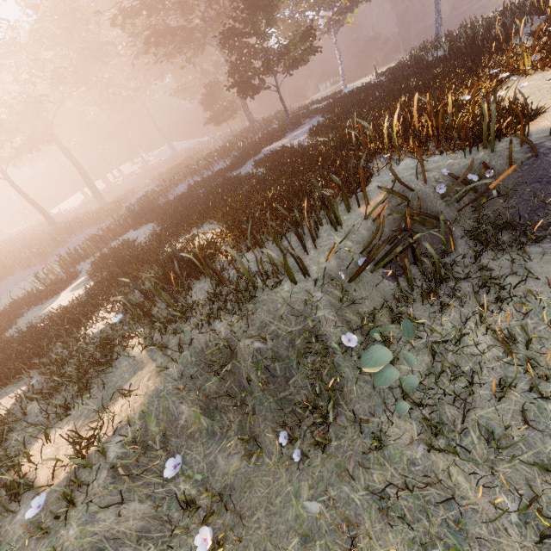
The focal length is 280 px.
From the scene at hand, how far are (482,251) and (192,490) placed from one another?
6386mm

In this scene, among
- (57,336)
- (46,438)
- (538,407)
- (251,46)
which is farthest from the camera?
(251,46)

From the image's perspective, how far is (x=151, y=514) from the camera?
3789mm

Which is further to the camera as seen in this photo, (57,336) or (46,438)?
(57,336)

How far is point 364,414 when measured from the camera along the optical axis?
143 inches

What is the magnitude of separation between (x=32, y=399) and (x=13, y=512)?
9.53 ft

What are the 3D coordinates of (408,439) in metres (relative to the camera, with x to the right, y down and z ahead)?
(1.66, 2.04, 3.43)

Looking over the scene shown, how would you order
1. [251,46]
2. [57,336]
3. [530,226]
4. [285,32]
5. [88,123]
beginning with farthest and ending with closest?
[88,123] → [285,32] → [251,46] → [57,336] → [530,226]

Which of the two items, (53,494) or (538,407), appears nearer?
(538,407)

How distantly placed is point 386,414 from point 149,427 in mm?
3620

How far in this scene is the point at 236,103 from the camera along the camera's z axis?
4053 centimetres

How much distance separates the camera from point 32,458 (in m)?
4.63

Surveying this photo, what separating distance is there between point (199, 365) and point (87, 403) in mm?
2304

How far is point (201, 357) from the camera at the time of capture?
197 inches

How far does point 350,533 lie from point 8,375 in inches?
354

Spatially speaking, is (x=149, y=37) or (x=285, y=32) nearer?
(x=149, y=37)

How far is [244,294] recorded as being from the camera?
17.7ft

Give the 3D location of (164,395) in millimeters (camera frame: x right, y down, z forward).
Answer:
(-1889, 2035, 4668)

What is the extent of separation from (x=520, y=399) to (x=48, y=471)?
21.7 ft

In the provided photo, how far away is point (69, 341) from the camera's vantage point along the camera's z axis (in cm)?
734

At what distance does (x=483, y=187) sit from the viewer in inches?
230

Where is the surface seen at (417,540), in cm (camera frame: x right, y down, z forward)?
(142, 264, 275)

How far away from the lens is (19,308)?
1412cm
